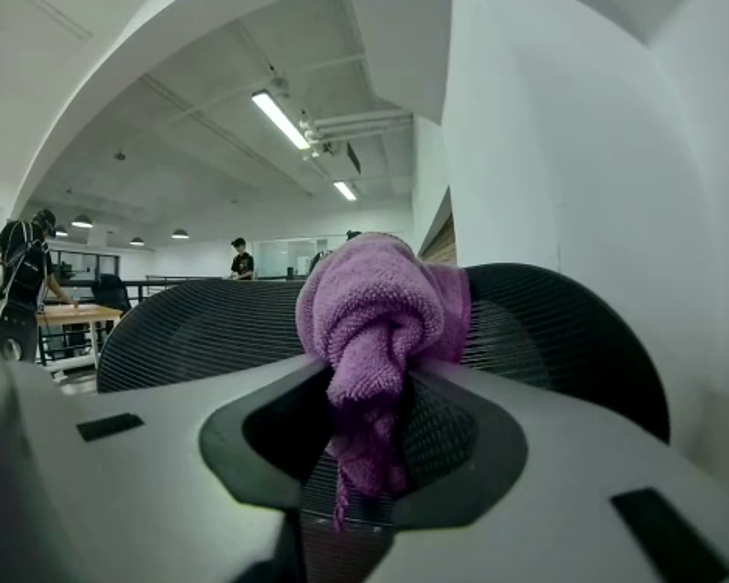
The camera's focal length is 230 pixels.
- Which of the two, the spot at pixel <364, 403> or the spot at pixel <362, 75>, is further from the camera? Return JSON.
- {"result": "spot at pixel <362, 75>"}
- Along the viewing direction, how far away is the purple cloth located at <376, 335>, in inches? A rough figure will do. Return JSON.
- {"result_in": 4}
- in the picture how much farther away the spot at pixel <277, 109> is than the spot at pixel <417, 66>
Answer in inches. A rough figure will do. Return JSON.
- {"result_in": 63}
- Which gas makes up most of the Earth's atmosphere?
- Nitrogen makes up most of the Earth's atmosphere, at about 78 percent.
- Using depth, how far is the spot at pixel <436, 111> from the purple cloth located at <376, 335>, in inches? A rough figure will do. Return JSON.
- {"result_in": 23}
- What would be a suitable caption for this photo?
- A gripper holds a crumpled purple towel in front of a black mesh chair in a bright indoor workspace.
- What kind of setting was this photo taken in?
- It was taken in a large indoor workspace with white walls and a high white ceiling with lights.
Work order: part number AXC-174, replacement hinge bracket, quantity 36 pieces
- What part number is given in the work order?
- The part number is AXC-174.
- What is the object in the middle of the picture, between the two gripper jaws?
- It is a bunched-up purple towel or cloth.
